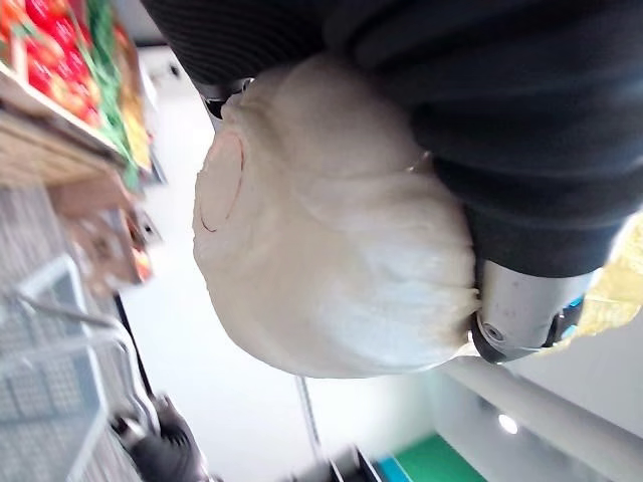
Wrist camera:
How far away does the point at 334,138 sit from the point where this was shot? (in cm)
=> Approximately 7.5 centimetres.
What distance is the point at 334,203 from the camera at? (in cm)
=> The point at 334,203 sits about 7.5 centimetres away.
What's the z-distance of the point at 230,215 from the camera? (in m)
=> 0.091 metres or so.
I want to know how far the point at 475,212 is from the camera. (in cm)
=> The camera is 7.4 centimetres from the point at 475,212.
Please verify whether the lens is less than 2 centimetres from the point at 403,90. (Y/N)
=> N
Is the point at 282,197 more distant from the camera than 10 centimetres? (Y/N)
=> N
